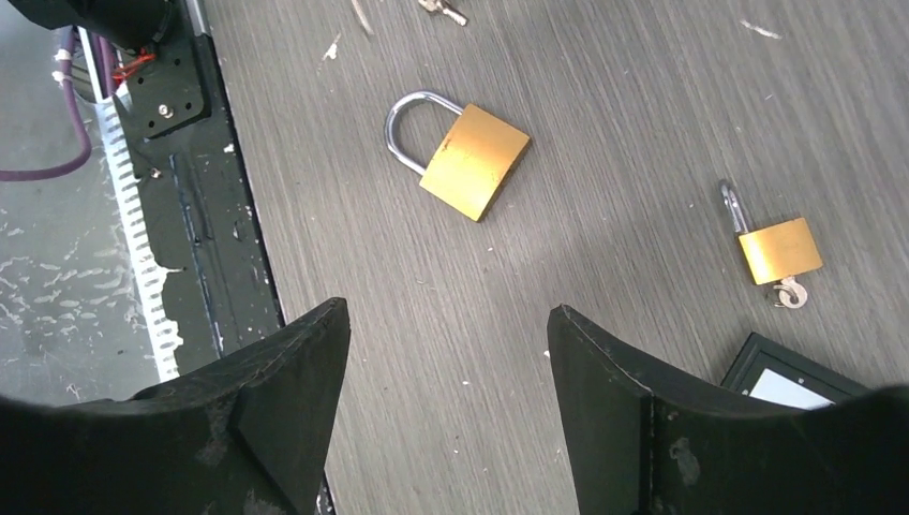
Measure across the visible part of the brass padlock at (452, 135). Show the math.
Physical span ≈ 6.4 cm
Edge pixels: (421, 186), (472, 105)
Apparent span = √((472 − 421)² + (186 − 105)²) = 96 px
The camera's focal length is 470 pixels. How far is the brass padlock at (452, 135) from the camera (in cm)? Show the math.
Depth = focal length × physical span ÷ apparent span = 470 × 6.4 ÷ 96 = 31.3 cm
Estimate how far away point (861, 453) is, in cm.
4.0
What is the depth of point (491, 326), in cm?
32.2
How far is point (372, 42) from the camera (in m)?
0.348
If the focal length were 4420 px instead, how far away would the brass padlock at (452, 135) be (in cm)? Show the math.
Depth = focal length × physical span ÷ apparent span = 4420 × 6.4 ÷ 96 = 294.7 cm
